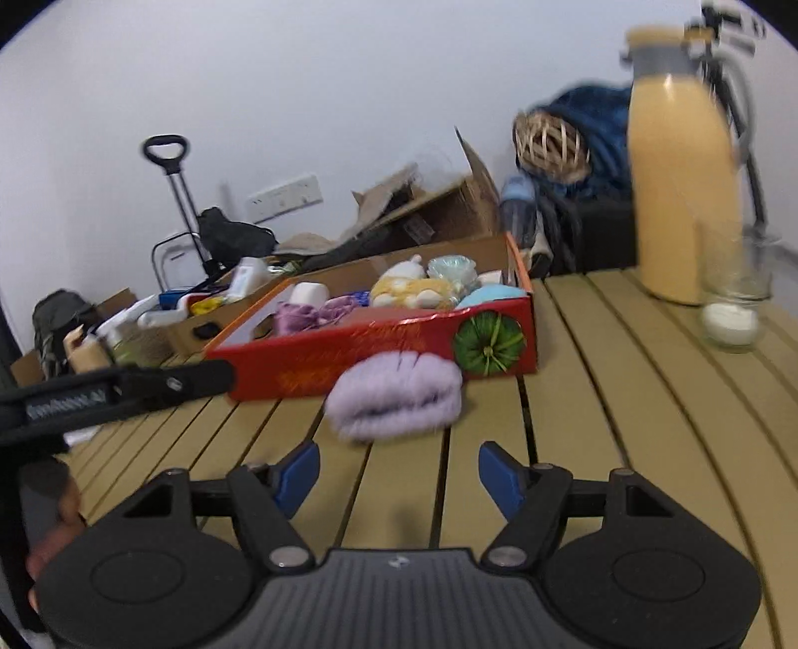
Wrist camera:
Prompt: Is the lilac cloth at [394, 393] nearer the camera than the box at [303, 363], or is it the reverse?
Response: the lilac cloth

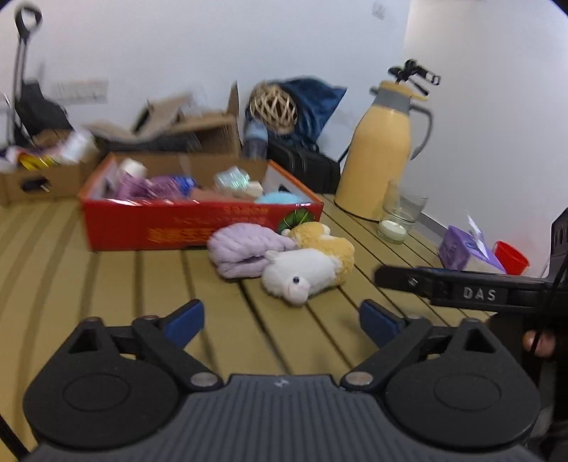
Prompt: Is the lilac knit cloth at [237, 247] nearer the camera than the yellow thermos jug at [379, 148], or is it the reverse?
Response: the lilac knit cloth

